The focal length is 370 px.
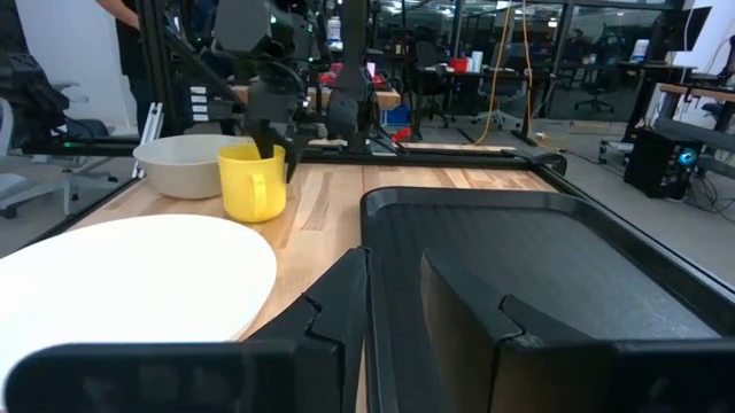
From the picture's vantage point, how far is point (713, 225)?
7.854 ft

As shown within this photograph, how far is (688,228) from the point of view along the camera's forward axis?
233.9 centimetres

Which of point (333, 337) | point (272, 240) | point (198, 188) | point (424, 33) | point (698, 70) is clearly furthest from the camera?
point (424, 33)

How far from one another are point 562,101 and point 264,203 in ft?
14.81

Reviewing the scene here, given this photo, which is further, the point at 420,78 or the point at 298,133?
the point at 420,78

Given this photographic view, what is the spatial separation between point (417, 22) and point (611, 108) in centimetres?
239.6

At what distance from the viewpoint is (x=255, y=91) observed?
0.44m

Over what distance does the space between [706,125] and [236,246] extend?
3854 mm

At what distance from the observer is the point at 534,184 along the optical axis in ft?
2.23

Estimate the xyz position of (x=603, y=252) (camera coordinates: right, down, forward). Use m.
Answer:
(0.291, 0.057, 0.456)

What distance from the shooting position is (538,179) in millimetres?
702

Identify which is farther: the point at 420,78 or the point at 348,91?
the point at 420,78

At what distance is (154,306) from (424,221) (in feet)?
1.09

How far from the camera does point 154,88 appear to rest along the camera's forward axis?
678mm

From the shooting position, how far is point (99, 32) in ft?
9.57

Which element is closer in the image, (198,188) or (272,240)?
(272,240)

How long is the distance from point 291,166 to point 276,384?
0.47 m

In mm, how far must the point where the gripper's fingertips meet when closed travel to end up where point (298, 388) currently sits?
72

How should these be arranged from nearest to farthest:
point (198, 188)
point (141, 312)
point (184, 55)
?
point (141, 312) < point (198, 188) < point (184, 55)

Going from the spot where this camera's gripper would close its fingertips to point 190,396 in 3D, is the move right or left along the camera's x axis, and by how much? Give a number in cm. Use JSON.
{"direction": "left", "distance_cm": 2.8}

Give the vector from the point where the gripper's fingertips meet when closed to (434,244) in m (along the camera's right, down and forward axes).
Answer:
(0.072, 0.028, 0.349)

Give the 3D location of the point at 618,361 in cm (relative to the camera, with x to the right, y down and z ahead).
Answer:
(2.4, 1.5, 3.5)

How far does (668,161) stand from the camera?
274.5 centimetres

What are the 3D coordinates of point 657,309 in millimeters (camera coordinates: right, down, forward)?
(282, 99, 359)

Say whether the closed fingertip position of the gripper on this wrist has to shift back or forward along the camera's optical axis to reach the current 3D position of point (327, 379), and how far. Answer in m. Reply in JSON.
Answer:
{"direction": "back", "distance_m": 0.055}

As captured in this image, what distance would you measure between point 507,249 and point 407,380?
0.24 m

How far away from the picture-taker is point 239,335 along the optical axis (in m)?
0.29
